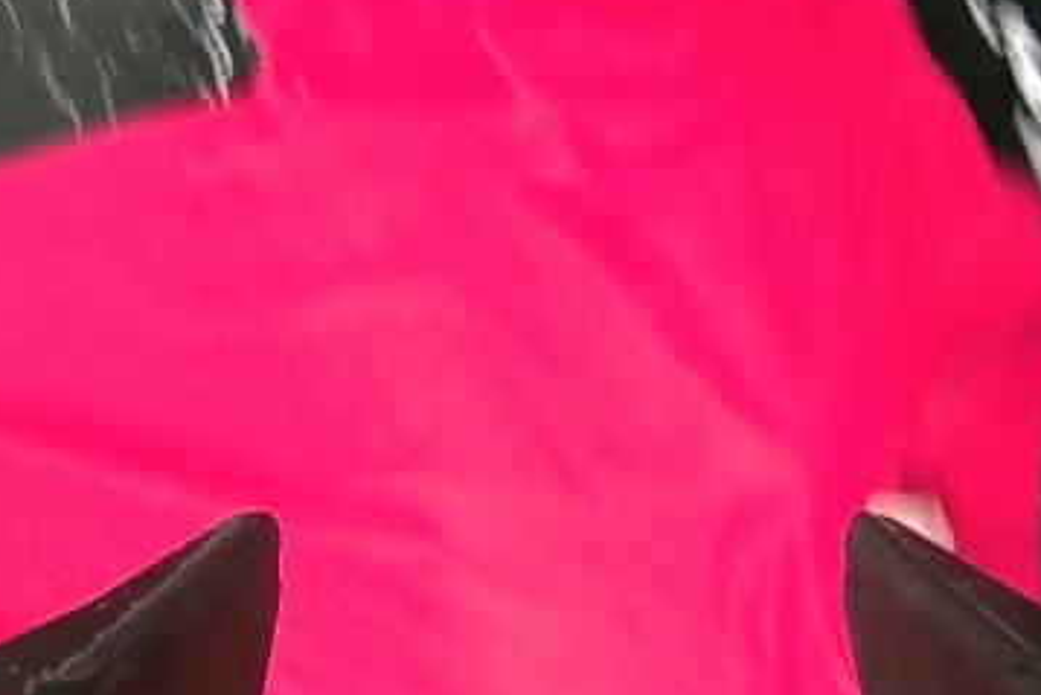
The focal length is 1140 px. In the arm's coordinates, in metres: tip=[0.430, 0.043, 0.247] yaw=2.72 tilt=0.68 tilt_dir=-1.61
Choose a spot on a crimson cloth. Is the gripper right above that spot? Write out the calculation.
Crimson cloth: at (600, 248)
Where the gripper would land: (773, 284)
Error right in the image ≈ -0.057 m
Error up in the image ≈ 0.010 m
Image right, in the arm's axes = (cos(yaw), sin(yaw)) = (cos(2.72), sin(2.72)) = (-0.912, 0.409)
Image up, in the arm's axes = (-sin(yaw), cos(yaw)) = (-0.409, -0.912)
Move = error right · image right + error up · image up = -0.057 · (-0.912, 0.409) + 0.010 · (-0.409, -0.912) = (0.048, -0.032) m
Target = tip + move = (0.430, 0.043) + (0.048, -0.032) = (0.478, 0.011) m
Distance to move = √(0.048² + (-0.032)²) = 0.058 m
Lined up (within 0.02 m)? 0.058 ≥ 0.02, so no
